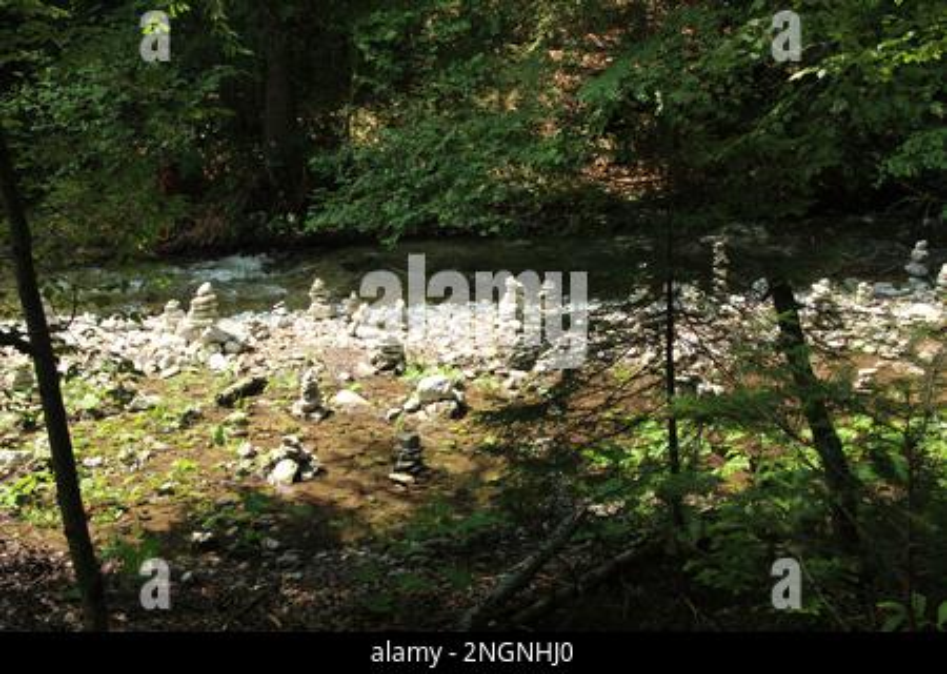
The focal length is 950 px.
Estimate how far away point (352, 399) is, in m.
9.84
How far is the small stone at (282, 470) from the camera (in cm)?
828.1
